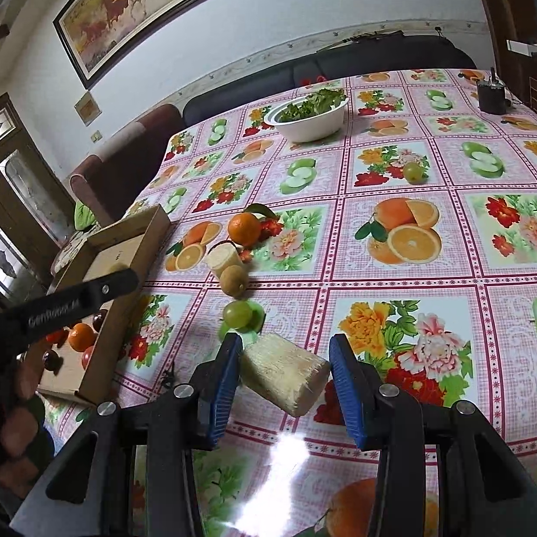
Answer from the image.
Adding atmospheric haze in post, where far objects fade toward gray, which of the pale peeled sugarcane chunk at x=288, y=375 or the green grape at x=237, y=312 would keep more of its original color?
the pale peeled sugarcane chunk
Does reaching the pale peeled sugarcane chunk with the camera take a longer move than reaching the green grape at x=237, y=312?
no
